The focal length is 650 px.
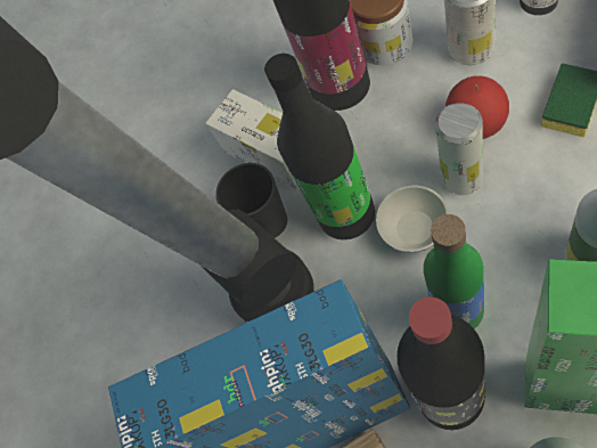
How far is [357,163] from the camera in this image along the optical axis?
0.721 meters

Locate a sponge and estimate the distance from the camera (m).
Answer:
(572, 99), 0.798 m

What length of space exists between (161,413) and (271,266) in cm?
22.5

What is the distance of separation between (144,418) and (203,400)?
1.80 inches

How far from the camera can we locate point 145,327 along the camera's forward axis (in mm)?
850

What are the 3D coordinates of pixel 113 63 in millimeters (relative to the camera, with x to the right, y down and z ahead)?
(-287, -253, 1063)

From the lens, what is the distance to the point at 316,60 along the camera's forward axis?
0.822 metres

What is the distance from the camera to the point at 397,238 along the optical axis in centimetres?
80.3

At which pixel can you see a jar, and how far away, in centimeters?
[382, 19], 84.6 centimeters

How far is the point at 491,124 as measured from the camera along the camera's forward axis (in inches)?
30.95

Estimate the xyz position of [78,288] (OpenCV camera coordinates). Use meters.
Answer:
(-0.287, 0.085, 0.901)

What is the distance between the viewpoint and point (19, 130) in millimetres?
387

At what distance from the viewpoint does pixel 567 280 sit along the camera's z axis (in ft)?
1.408

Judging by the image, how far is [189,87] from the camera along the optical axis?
100.3 centimetres

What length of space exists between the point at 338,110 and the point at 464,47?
193 millimetres

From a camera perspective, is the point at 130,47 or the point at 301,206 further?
the point at 130,47

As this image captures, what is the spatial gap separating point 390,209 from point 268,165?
172 millimetres

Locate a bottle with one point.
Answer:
[319, 154]
